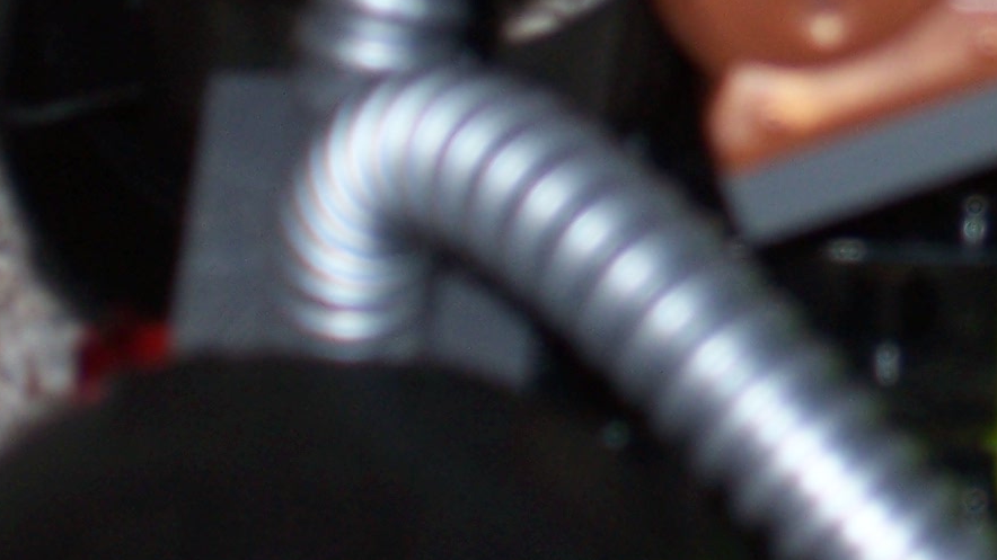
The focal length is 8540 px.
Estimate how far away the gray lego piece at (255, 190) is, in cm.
38.0
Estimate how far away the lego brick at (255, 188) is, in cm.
38.0
